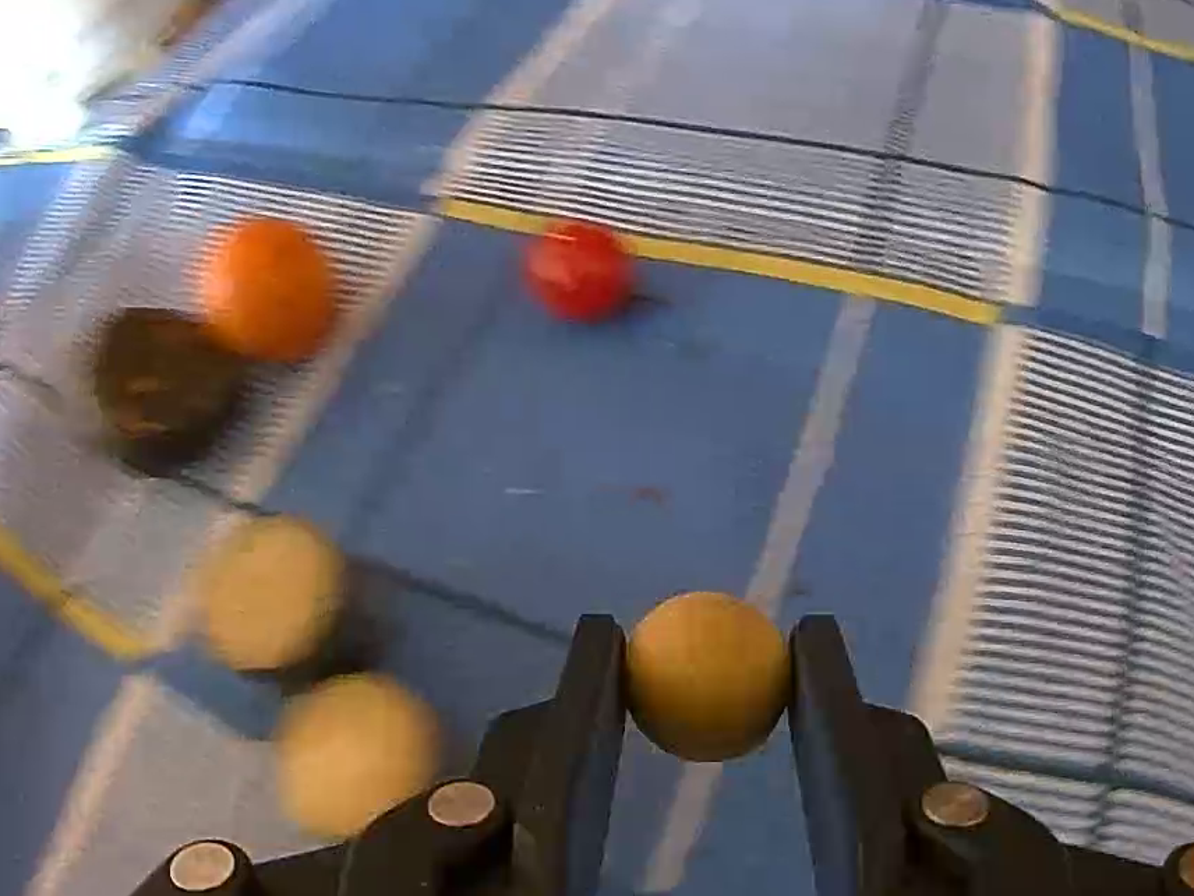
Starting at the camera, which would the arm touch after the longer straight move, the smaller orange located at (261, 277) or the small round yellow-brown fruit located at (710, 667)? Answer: The smaller orange
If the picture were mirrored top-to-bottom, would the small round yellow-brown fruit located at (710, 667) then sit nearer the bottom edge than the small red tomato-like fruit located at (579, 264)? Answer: No
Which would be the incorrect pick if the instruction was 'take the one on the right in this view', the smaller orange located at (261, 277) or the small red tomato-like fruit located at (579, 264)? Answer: The smaller orange
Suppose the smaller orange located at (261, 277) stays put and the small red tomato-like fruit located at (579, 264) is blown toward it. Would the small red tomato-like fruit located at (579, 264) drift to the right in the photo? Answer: No
